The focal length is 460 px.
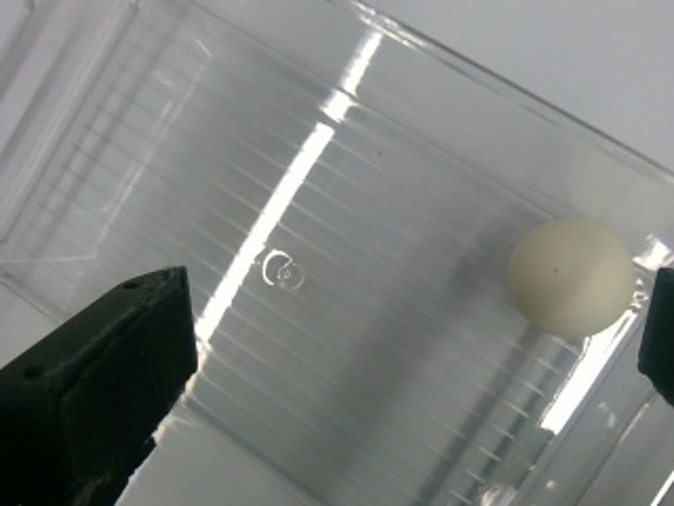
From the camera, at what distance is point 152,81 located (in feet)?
0.697

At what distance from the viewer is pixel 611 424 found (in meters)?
0.170

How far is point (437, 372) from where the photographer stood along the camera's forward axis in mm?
182

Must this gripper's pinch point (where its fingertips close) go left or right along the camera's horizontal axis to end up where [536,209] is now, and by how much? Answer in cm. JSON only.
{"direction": "right", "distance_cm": 6.0}

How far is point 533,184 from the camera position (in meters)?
0.177

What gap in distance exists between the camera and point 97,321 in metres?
0.071

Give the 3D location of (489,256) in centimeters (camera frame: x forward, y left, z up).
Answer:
(17.9, -6.1, -0.1)

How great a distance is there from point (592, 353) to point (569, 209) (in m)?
0.057

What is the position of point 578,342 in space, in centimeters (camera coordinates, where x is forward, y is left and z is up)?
(17.1, -9.5, -3.5)

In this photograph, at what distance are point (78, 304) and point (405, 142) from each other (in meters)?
0.165

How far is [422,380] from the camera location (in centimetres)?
18.4

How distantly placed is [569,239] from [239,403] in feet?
0.486

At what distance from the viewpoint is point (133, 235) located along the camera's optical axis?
21.4 cm

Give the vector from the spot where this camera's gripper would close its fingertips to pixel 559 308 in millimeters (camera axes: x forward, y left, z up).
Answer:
(26, -50, -10)

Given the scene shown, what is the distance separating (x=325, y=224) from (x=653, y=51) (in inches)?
5.80

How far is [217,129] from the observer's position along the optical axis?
0.673 ft

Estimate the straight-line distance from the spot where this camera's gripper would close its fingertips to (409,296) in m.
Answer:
0.075

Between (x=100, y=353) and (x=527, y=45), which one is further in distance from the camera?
(x=527, y=45)

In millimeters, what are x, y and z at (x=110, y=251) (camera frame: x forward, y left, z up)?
(217, 102, 0)

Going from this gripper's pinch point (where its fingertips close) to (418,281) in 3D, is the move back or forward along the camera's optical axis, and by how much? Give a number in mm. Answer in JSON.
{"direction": "forward", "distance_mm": 73}

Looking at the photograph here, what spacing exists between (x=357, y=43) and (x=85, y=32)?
128mm

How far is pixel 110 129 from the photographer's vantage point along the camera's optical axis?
0.713ft

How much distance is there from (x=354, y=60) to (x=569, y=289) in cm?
12.7

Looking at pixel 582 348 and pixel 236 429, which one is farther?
pixel 236 429
